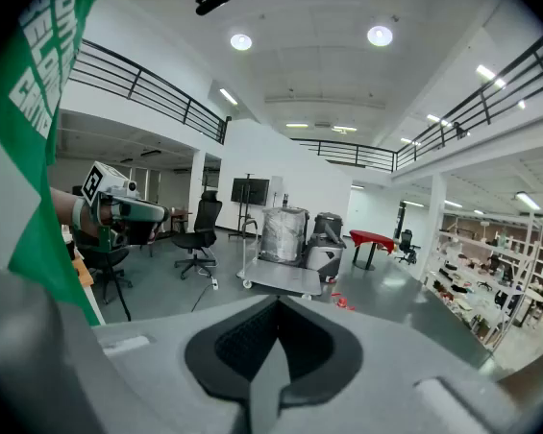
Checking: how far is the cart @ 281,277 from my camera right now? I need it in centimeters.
182.5 cm
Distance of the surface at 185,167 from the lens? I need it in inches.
279.9 in
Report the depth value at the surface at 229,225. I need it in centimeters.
465.5 cm
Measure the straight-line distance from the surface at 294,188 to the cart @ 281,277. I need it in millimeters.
2587 mm
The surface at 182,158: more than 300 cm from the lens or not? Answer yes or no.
yes
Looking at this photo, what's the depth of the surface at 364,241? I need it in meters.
2.563 m
